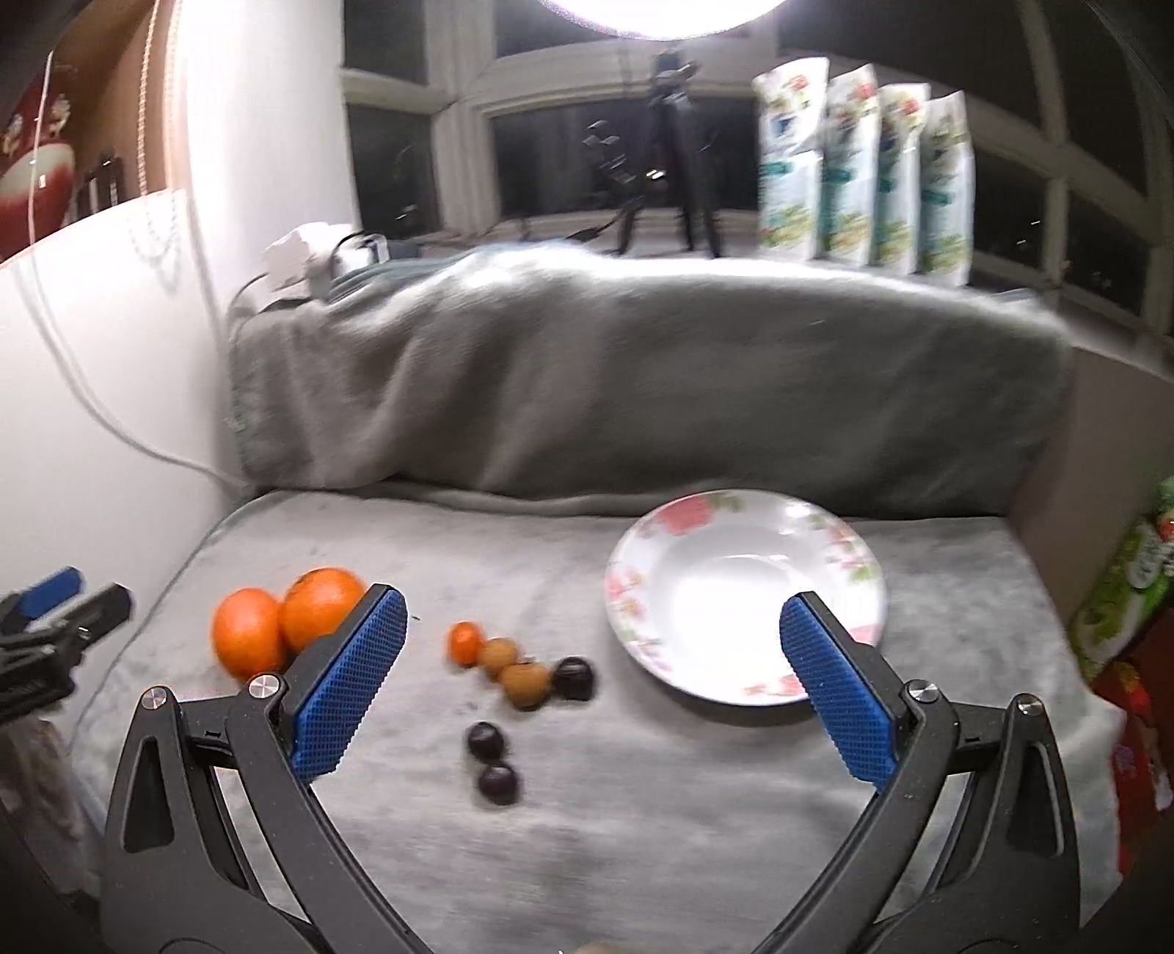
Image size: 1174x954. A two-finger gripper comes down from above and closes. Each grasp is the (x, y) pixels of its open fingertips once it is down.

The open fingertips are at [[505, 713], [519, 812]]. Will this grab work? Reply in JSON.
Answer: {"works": false, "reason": "slips"}

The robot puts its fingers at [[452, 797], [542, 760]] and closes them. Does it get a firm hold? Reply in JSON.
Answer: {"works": true}

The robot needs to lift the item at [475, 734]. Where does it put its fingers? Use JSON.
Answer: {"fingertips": [[486, 717], [505, 815]]}

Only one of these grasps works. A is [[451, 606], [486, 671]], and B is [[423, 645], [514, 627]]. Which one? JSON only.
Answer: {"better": "B", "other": "finger_hits_object"}

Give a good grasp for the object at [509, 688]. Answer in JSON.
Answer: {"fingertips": [[478, 706], [542, 638]]}

